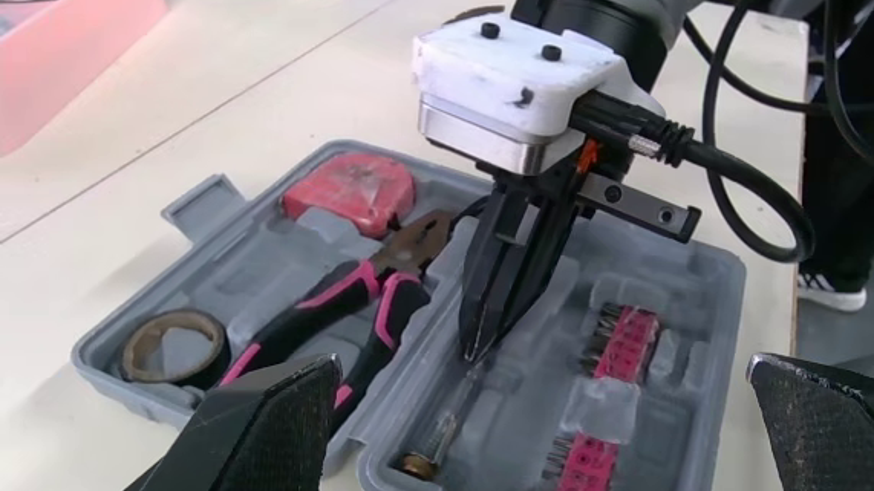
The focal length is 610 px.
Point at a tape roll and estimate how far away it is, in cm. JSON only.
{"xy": [144, 340], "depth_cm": 25.5}
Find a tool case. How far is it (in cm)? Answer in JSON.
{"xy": [253, 259], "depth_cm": 29.7}
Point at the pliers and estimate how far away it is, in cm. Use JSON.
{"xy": [389, 276], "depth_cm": 29.4}
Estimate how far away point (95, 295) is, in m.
0.280
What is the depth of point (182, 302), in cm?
27.3
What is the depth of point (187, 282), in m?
0.278
